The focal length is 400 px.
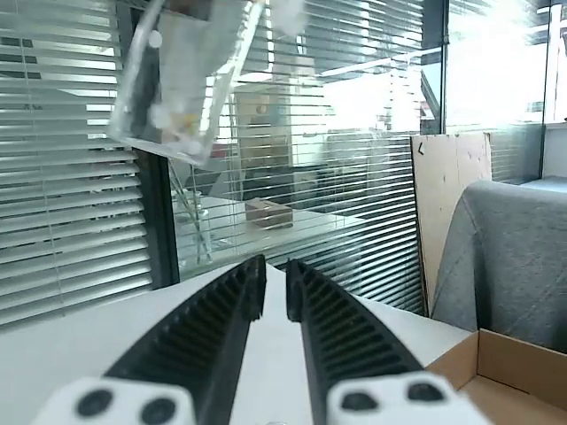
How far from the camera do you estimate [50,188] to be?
697 mm

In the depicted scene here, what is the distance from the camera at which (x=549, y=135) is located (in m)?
2.284

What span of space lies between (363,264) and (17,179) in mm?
958

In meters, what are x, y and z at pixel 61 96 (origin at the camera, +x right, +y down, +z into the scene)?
(-0.402, -0.202, 0.699)

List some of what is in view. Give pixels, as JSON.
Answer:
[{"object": "window", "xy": [496, 53]}]

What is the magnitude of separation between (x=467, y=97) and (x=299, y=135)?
34.96 inches

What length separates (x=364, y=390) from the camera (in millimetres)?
76

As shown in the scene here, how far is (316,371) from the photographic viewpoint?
0.286ft

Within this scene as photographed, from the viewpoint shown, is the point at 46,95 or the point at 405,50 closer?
the point at 46,95

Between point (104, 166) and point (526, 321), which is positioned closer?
point (526, 321)

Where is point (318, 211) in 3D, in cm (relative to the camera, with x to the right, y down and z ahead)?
(7.6, -0.5, 114.5)

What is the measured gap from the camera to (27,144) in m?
0.673

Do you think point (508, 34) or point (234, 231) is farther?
point (508, 34)

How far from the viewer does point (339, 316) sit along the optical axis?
0.104m

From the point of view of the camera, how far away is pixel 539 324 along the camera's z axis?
0.527 metres

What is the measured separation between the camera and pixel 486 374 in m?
0.460

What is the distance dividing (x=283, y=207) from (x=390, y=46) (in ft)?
2.130

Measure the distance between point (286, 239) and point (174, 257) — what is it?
0.335 m
